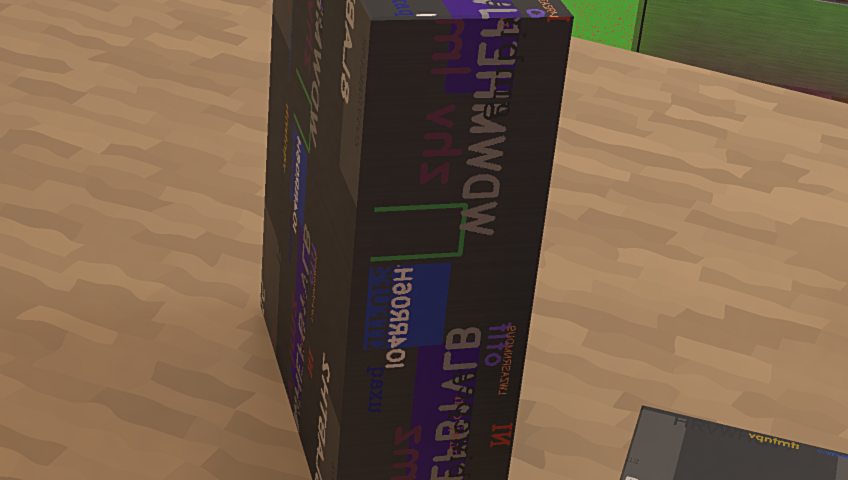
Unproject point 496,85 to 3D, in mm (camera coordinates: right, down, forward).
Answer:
(22, -47, 495)

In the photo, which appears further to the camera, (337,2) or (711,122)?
(711,122)

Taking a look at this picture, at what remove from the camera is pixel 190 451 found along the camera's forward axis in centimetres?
61.4

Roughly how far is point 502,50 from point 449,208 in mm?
56

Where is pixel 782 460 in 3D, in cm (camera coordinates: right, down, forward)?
(11.5, 7.1, 52.2)

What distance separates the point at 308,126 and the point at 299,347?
3.59 inches

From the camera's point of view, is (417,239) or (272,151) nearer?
(417,239)

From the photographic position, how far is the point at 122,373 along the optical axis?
65.4 cm

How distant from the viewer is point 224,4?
0.989 m

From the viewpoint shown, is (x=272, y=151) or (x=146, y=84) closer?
(x=272, y=151)

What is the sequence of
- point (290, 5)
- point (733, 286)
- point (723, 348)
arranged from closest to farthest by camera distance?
point (290, 5), point (723, 348), point (733, 286)

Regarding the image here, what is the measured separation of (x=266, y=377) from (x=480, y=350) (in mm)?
142

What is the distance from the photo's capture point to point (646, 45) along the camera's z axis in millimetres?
2443

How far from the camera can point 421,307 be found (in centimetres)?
53.1

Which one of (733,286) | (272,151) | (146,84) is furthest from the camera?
(146,84)

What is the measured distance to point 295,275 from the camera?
2.021ft

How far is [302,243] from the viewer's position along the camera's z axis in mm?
598

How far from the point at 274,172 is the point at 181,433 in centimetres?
11.0

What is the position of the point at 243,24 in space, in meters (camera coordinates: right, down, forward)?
(-0.108, -0.128, 0.965)

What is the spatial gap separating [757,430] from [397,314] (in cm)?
19.9

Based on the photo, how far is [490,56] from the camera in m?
0.489

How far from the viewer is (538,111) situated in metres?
0.504

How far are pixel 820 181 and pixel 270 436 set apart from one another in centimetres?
36.7
